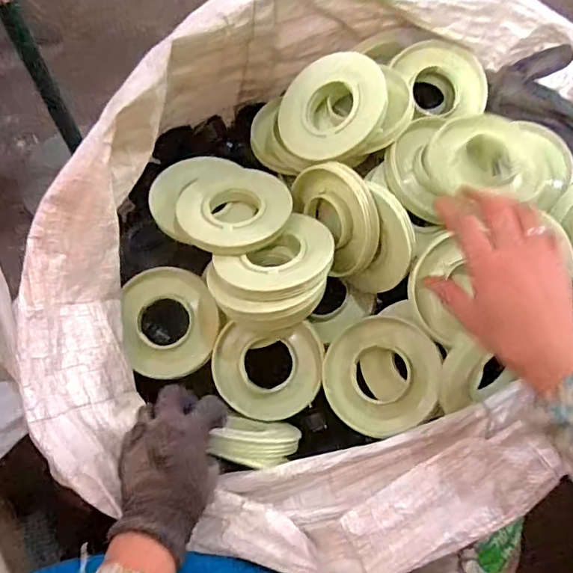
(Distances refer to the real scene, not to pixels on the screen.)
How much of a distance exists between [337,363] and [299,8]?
1.376 ft

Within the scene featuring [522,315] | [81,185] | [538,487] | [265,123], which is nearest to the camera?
[522,315]

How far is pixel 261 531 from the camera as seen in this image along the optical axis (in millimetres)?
441

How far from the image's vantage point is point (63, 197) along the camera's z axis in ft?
1.62

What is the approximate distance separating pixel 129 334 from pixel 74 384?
88 mm

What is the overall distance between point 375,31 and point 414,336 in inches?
15.52

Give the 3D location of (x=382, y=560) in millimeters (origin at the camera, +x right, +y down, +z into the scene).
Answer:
(82, 234, 437)

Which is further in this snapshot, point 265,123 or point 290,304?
point 265,123

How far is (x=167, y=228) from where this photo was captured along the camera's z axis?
59.9cm

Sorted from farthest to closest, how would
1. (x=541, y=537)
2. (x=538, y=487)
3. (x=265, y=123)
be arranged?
(x=541, y=537)
(x=265, y=123)
(x=538, y=487)

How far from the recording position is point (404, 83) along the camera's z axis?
0.61 m

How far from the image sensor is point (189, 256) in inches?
26.39

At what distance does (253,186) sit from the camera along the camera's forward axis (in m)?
0.61

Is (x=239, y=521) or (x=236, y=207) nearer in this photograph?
(x=239, y=521)

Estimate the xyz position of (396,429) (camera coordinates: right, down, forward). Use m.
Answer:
(0.118, 0.154, 0.552)

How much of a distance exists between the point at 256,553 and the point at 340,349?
23.8cm

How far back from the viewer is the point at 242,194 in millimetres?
602

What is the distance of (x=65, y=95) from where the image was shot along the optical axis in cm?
154.3

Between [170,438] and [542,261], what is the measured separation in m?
0.34

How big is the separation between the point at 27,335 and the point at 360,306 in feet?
1.21

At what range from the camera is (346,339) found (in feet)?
1.93

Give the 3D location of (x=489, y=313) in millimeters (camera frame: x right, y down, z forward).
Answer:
(152, 20, 382)

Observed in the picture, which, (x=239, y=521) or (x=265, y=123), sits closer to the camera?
(x=239, y=521)
